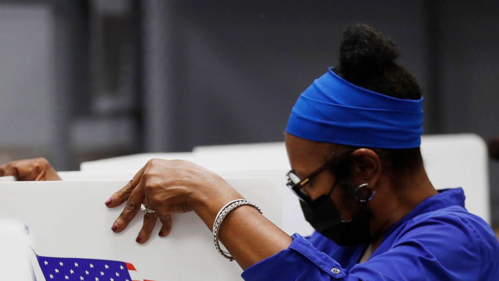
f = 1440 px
Q: Looking at the picture, what's the actual width of the blue headband in cm?
A: 9 centimeters
Q: How broad is the silver bracelet in cm?
A: 6 centimeters
Q: How big is the blue headband along its longest side in cm?
A: 19 centimeters
Q: How far does the black face mask at (x=334, y=223) sit from the blue headband at (x=355, y=116) in cm?
A: 18 centimeters
